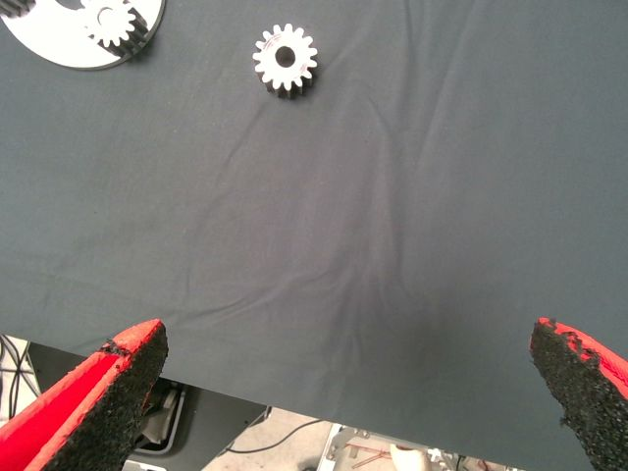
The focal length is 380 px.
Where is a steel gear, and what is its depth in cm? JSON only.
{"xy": [285, 61], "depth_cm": 31.0}
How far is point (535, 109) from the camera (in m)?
0.345
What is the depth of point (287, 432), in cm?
126.4
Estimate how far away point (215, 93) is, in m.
0.331
